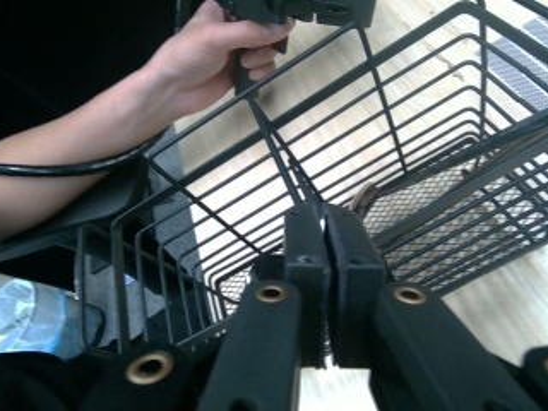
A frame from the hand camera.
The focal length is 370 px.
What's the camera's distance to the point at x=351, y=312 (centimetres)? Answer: 7.7 centimetres
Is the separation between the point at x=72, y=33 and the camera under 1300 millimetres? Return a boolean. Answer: True
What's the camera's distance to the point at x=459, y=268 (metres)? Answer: 0.203 metres
